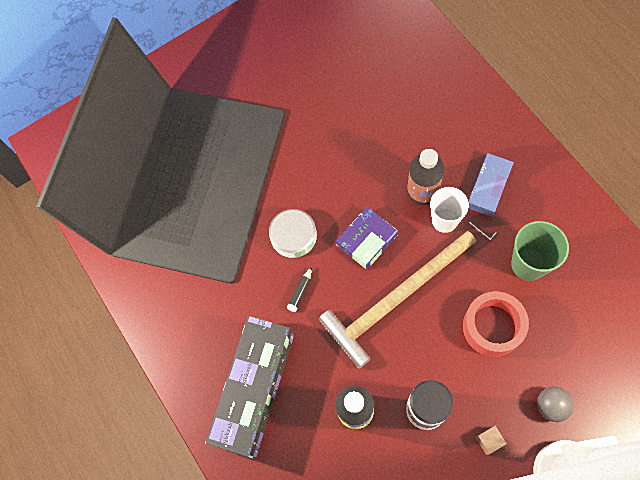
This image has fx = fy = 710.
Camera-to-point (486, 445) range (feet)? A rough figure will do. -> Approximately 4 feet
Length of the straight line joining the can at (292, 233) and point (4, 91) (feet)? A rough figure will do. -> Approximately 2 feet
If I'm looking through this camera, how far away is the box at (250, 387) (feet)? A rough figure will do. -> Approximately 4 feet
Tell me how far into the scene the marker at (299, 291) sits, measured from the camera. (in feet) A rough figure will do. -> Approximately 4 feet
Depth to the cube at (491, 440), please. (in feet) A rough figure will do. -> Approximately 4 feet
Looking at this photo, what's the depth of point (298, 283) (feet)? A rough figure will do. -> Approximately 4 feet
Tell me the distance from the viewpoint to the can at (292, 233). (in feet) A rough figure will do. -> Approximately 4 feet
